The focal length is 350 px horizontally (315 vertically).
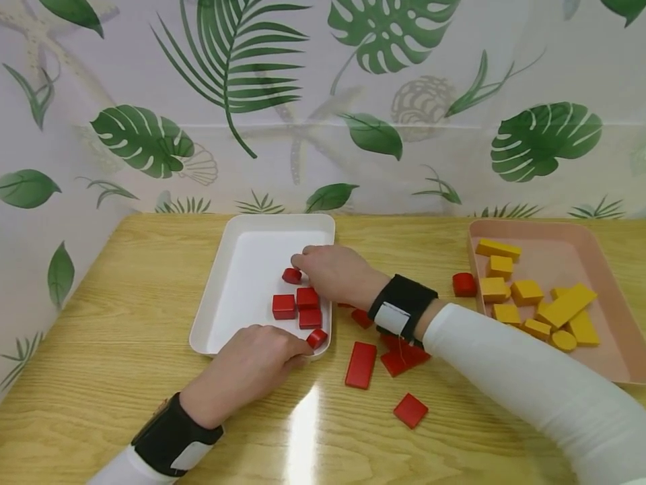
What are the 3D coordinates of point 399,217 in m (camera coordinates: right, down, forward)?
(0.142, -0.052, 0.642)

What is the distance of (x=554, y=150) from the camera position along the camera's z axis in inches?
19.64

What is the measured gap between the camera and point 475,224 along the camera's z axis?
0.563 metres

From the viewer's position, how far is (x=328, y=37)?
0.399 m

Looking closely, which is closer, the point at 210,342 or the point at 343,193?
the point at 210,342

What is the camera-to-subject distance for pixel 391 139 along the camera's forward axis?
50.3 centimetres

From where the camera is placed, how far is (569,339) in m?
0.448

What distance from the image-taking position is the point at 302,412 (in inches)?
16.83

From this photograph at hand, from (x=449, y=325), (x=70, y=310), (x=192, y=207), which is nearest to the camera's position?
(x=449, y=325)

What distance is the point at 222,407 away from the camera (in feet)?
1.118

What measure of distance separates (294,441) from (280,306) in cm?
18.4

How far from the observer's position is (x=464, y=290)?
510 mm

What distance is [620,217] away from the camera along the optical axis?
605mm

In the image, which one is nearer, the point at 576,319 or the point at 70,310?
the point at 576,319

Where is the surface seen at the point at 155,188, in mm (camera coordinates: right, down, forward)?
(-303, -109, 634)

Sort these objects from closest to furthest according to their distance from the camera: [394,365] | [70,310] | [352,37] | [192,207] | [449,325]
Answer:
[449,325]
[352,37]
[394,365]
[70,310]
[192,207]

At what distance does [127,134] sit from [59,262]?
238mm

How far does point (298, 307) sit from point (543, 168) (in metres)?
0.439

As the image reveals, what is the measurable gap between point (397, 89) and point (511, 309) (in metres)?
0.356

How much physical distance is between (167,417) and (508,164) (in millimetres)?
566

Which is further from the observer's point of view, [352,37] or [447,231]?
[447,231]

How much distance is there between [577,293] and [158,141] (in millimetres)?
665

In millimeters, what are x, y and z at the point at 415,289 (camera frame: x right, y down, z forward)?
(101, 57, 376)
